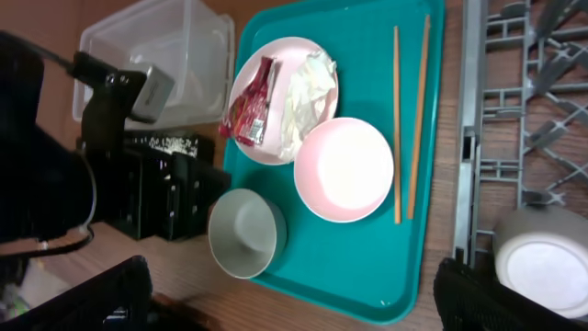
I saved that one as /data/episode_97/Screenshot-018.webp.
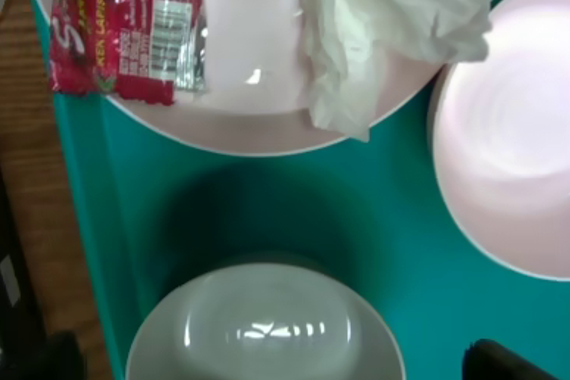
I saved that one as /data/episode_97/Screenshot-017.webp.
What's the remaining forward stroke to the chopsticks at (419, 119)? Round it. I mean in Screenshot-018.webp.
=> Roughly 26 centimetres
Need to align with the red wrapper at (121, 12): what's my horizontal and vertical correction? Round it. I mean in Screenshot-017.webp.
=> 6 centimetres to the left / 5 centimetres up
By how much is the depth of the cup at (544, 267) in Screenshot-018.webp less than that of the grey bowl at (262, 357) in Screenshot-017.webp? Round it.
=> 6 centimetres
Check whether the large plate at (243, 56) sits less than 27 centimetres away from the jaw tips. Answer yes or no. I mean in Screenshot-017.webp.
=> Yes
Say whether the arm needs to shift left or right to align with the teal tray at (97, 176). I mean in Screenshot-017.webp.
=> Left
